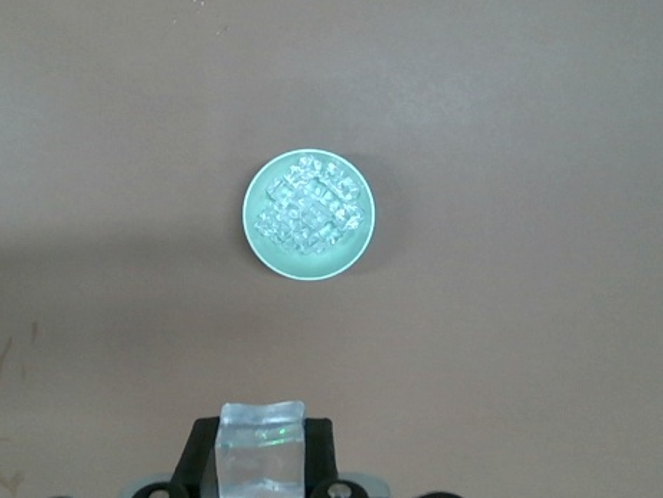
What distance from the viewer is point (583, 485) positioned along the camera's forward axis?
0.676m

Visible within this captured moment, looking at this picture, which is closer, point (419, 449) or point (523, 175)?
point (523, 175)

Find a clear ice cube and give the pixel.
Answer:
[261, 468]

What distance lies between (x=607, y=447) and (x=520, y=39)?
0.476 meters

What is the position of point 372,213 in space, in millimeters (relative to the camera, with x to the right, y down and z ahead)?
(41, -36, 565)

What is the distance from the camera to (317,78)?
1.942 ft

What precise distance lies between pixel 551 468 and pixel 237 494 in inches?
24.60

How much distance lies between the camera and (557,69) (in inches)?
23.38

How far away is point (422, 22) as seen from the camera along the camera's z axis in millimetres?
583

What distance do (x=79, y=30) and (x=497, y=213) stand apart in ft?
1.621

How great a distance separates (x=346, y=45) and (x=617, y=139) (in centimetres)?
30.6

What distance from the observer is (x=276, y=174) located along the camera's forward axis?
0.574 meters

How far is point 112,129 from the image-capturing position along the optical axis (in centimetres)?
59.7

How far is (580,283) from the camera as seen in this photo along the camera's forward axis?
63.3cm

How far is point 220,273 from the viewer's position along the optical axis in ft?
2.053

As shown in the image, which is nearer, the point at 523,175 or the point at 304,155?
the point at 304,155

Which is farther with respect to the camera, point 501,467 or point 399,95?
point 501,467

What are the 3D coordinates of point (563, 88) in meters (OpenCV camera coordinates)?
(0.244, -0.170, 0.597)
